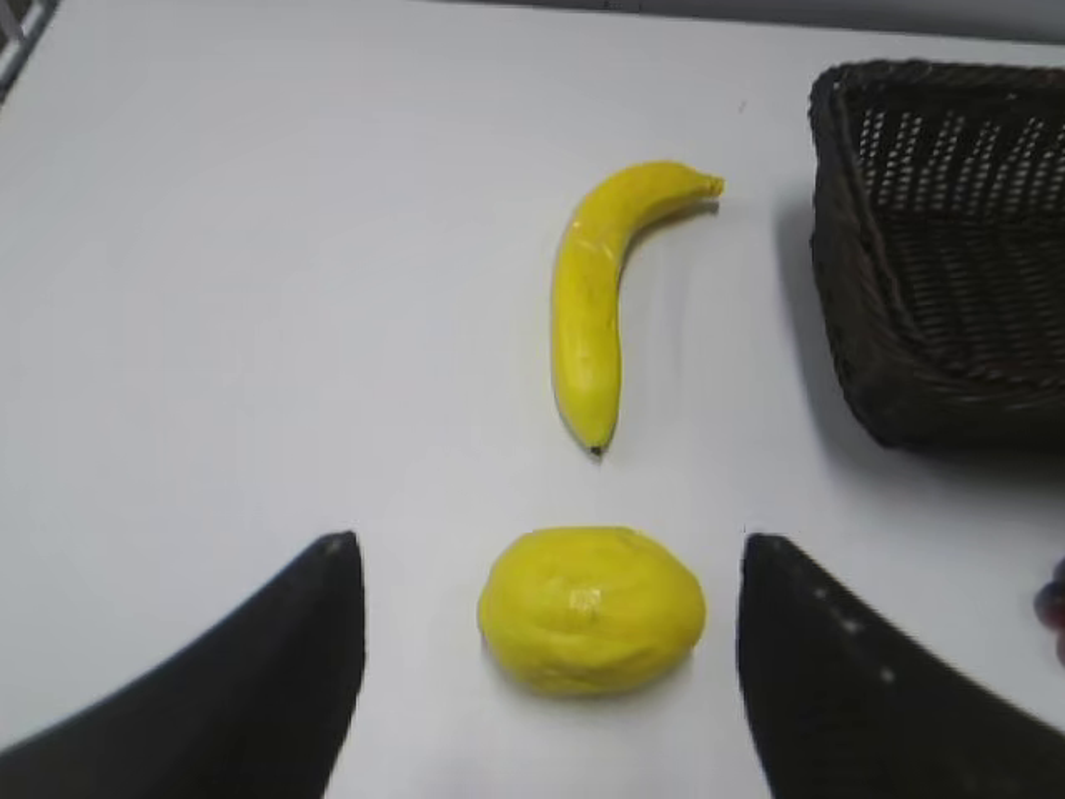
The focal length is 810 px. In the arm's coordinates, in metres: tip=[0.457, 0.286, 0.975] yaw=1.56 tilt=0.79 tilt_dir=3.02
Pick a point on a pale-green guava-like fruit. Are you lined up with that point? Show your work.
Pale-green guava-like fruit: pixel (593, 610)
Spot straight below the gripper: (473, 693)
Offset right in the image: about 0.036 m
Offset up in the image: about 0.024 m
Image right, in the arm's axes = (cos(yaw), sin(yaw)) = (cos(1.56), sin(1.56)) = (0.011, 1.000)
Image up, in the arm's axes = (-sin(yaw), cos(yaw)) = (-1.000, 0.011)
Move = offset right * image right + offset up * image up = 0.036 * (0.011, 1.000) + 0.024 * (-1.000, 0.011) = (-0.024, 0.036) m
New position = tip + move = (0.457, 0.286) + (-0.024, 0.036) = (0.433, 0.322) m
Distance to move = sqrt((-0.024)^2 + 0.036^2) = 0.043 m
Lined up (within 0.02 m)? 0.043 >= 0.02, so no
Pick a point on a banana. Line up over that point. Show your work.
Banana: pixel (596, 300)
Spot straight below the gripper: (473, 693)
Offset right in the image: about 0.048 m
Offset up in the image: about 0.173 m
Image right, in the arm's axes = (cos(yaw), sin(yaw)) = (cos(1.56), sin(1.56)) = (0.011, 1.000)
Image up, in the arm's axes = (-sin(yaw), cos(yaw)) = (-1.000, 0.011)
Move = offset right * image right + offset up * image up = 0.048 * (0.011, 1.000) + 0.173 * (-1.000, 0.011) = (-0.172, 0.050) m
New position = tip + move = (0.457, 0.286) + (-0.172, 0.050) = (0.285, 0.336) m
Distance to move = sqrt((-0.172)^2 + 0.050^2) = 0.179 m
Lined up already (within 0.02 m)? 0.179 >= 0.02, so no
